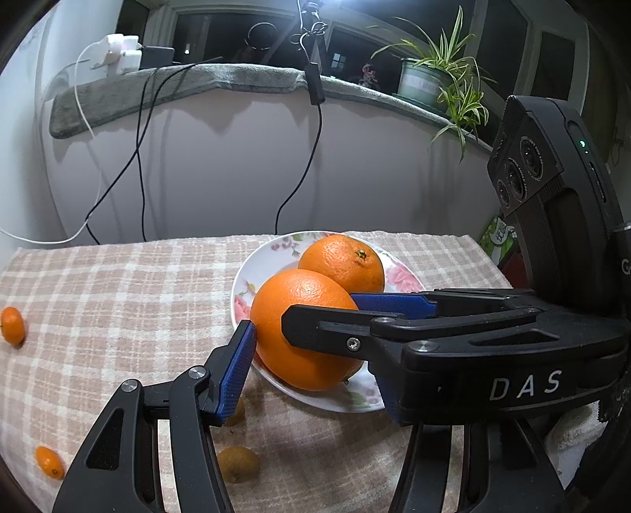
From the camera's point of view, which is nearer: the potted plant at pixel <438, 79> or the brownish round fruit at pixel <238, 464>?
The brownish round fruit.
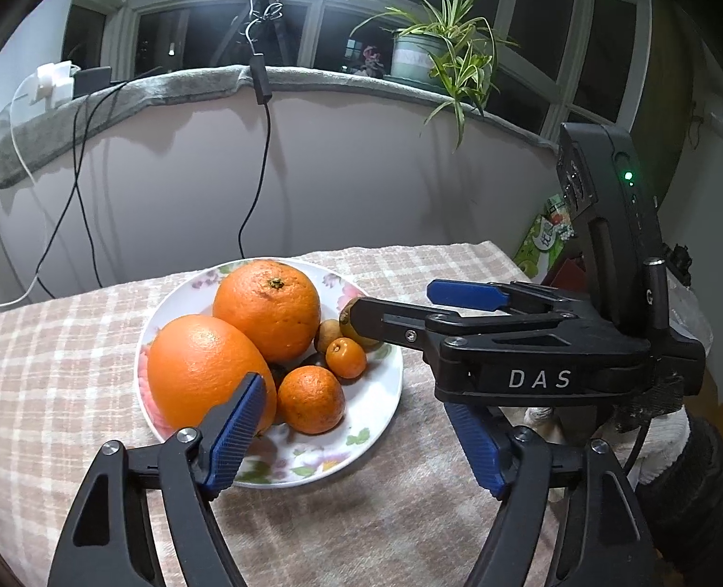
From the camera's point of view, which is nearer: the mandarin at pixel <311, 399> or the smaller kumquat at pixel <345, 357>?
The mandarin.
